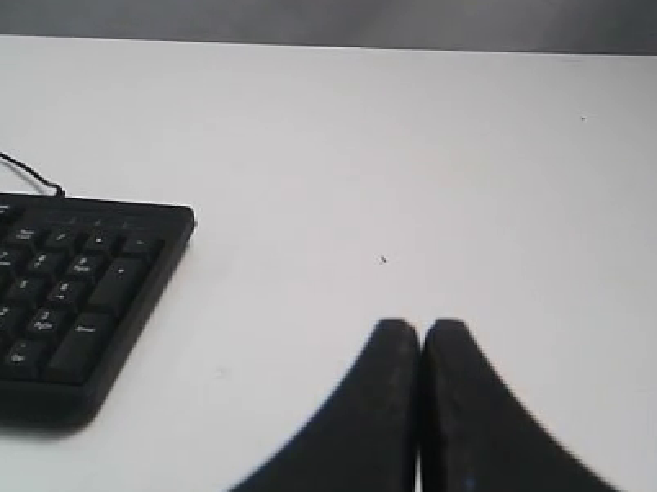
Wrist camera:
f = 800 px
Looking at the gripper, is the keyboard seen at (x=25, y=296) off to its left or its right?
Left.
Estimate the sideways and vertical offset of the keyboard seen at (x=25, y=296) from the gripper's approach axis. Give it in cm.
Left: 17.1 cm, down: 9.5 cm.
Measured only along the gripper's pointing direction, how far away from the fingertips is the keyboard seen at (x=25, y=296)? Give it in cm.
22.5 cm.
